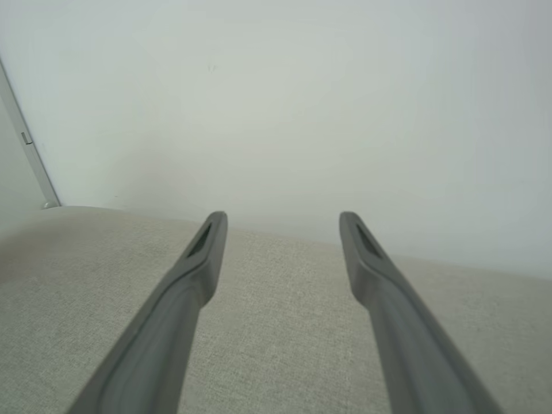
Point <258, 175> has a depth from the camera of 60.0 cm.
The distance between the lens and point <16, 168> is 79.1 cm.
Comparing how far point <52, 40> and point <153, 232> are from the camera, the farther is point <52, 40>.
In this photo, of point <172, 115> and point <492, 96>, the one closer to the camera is point <492, 96>.
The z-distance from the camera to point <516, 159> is 42.6 cm.
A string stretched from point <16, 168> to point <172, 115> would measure 56.4 cm.
